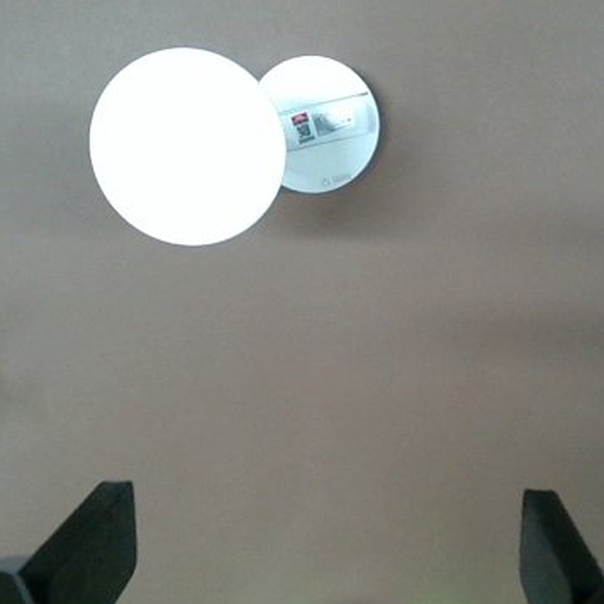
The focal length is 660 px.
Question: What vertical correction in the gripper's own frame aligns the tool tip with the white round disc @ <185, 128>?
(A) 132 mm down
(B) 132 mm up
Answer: B

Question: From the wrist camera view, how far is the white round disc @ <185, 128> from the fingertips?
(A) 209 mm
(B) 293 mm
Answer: B

